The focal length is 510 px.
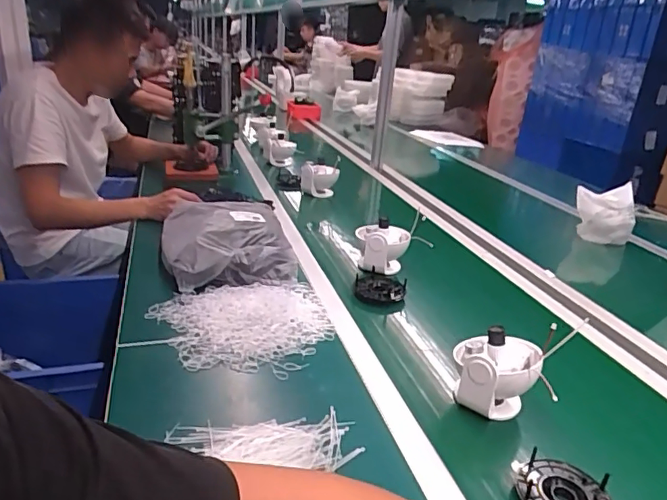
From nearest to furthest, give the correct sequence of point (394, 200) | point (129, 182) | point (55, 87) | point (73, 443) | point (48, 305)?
point (73, 443), point (55, 87), point (48, 305), point (394, 200), point (129, 182)

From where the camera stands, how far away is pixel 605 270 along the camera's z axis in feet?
4.67

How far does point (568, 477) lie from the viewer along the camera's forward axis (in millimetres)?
589

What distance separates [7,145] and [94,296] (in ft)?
1.31

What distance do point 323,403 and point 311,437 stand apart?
0.06 metres

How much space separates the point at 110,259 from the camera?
1.38 metres

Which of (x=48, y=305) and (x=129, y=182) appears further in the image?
(x=129, y=182)

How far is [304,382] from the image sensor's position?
72.2cm

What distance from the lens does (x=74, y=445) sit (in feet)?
0.85

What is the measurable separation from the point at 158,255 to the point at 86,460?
2.716 ft

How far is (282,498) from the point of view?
1.146 feet

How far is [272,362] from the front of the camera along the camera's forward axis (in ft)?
2.50

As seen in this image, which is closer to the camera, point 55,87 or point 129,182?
point 55,87

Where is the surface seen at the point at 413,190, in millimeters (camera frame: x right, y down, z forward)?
(248, -185, 1585)

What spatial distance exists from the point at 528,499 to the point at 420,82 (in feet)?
8.38

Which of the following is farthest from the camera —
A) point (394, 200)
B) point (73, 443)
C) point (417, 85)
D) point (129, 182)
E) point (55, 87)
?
point (417, 85)

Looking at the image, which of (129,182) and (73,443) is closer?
(73,443)

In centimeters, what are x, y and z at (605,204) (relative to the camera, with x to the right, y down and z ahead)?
(70.7, -11.8, 133.4)

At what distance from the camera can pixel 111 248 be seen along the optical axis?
140.3cm

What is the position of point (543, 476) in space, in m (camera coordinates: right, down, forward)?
(0.240, 0.259, 0.588)

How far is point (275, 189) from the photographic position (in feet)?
5.34

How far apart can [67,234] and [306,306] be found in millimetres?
846

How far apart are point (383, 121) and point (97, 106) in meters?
1.47
